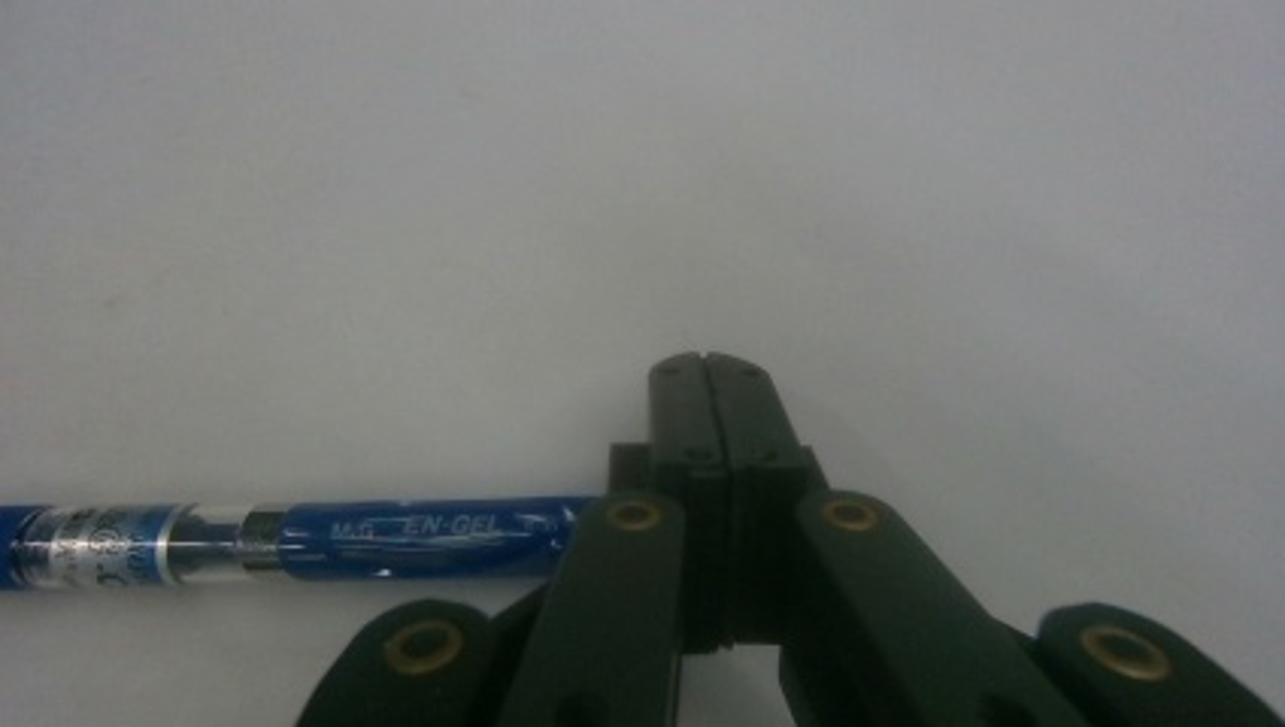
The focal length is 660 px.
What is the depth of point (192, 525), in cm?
9.9
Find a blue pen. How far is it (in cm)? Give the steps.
Pixel: (101, 546)
Edge pixels: (293, 508), (294, 578)
Span in pixels = sqrt((294 - 293)^2 + (578 - 508)^2) = 70 px
Real span: about 1.0 cm
Distance from the camera = focal length * real span / span in pixels = 660 * 1.0 / 70 = 9.4 cm
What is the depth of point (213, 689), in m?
0.096
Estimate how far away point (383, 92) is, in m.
0.142
